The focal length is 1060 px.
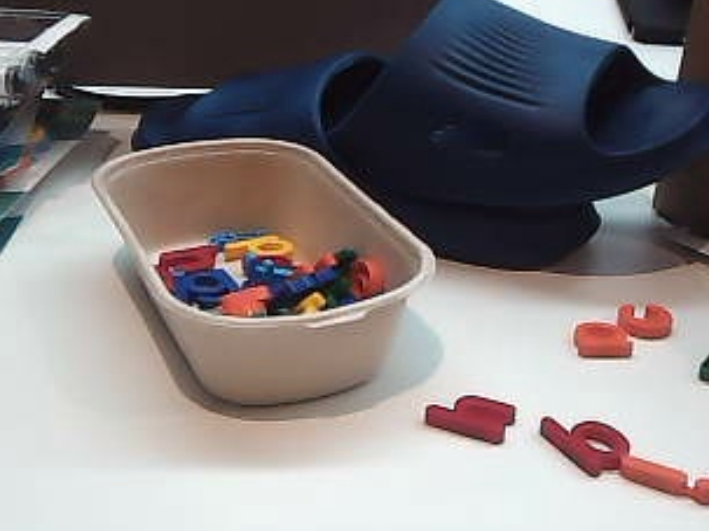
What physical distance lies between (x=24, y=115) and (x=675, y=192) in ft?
1.18

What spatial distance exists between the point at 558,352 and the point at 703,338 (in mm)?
68

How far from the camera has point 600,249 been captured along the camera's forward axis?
55.6 centimetres

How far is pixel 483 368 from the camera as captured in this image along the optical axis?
449mm

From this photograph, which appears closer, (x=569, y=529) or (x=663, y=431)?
(x=569, y=529)

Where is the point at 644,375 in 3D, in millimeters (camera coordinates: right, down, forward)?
(121, 46, 446)

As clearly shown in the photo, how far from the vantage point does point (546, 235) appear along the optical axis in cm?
52.6

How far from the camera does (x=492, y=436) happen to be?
15.73 inches

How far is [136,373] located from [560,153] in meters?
0.22

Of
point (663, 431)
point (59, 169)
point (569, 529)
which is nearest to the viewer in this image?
point (569, 529)

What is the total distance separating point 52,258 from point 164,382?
132mm

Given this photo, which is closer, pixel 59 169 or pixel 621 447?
pixel 621 447

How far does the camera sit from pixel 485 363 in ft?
1.48

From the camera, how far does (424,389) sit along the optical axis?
1.420 ft

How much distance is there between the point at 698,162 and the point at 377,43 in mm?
237

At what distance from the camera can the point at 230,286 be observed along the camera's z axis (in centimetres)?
48.4

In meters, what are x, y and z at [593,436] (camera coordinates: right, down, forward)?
(0.090, 0.064, 0.400)

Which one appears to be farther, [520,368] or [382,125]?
[382,125]

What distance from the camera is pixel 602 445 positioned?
39.8 centimetres

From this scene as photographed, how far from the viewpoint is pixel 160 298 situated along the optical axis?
1.306 feet

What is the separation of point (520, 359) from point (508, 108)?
123mm

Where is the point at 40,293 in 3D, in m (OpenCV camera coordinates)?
(-0.147, 0.013, 0.497)

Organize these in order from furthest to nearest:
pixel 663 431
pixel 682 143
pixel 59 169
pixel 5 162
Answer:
pixel 59 169
pixel 5 162
pixel 682 143
pixel 663 431
